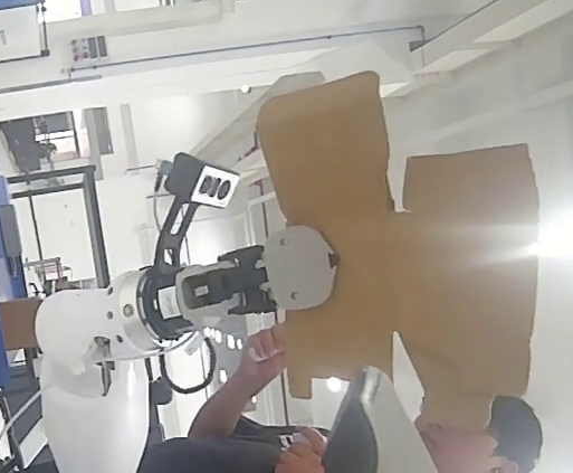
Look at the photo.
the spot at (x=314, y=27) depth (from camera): 675.4 cm
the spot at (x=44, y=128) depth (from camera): 687.4 cm
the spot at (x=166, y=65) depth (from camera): 632.8 cm
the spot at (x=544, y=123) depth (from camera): 591.7 cm
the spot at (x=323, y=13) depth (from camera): 675.4 cm
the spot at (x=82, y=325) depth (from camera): 48.6 cm
